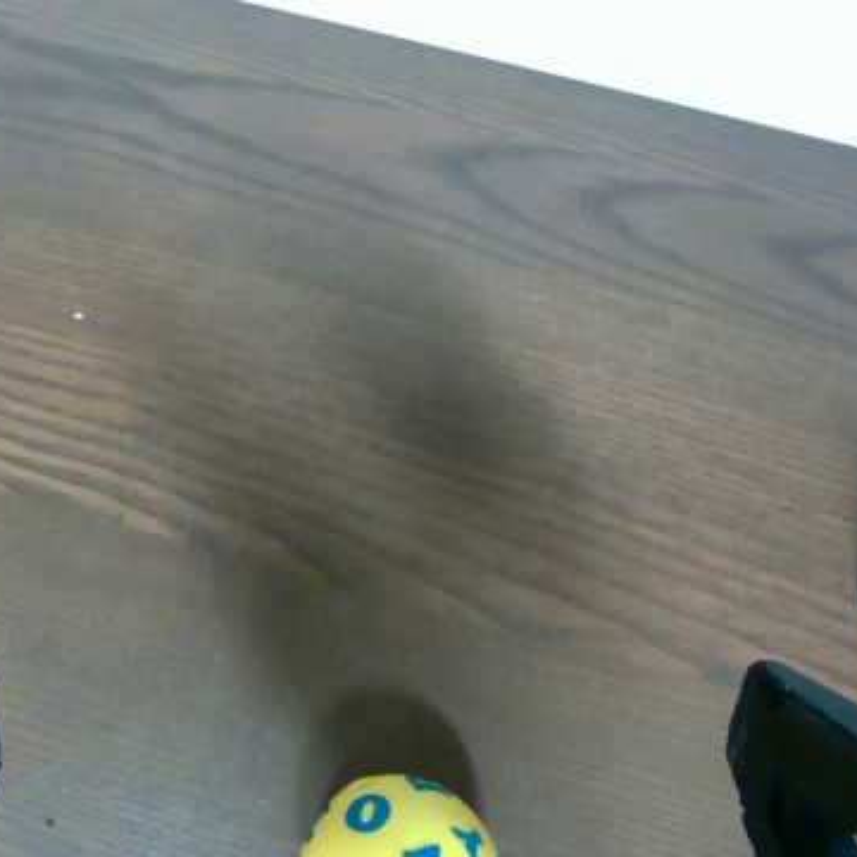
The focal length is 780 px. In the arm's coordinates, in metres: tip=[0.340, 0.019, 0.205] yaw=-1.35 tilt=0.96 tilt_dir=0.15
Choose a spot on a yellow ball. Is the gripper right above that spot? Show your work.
Yellow ball: at (391, 817)
Where the gripper would land: (296, 802)
Gap right in the image ≈ 0.028 m
Gap up in the image ≈ -0.007 m
Image right, in the arm's axes = (cos(yaw), sin(yaw)) = (cos(-1.35), sin(-1.35)) = (0.219, -0.976)
Image up, in the arm's axes = (-sin(yaw), cos(yaw)) = (0.976, 0.219)
Move = gap right × image right + gap up × image up = 0.028 × (0.219, -0.976) + (-0.007) × (0.976, 0.219) = (-0.001, -0.029) m
Goal = tip + move = (0.340, 0.019) + (-0.001, -0.029) = (0.339, -0.010) m
Distance to move = √((-0.001)² + (-0.029)²) = 0.029 m
Lined up (within 0.02 m)? 0.029 ≥ 0.02, so no
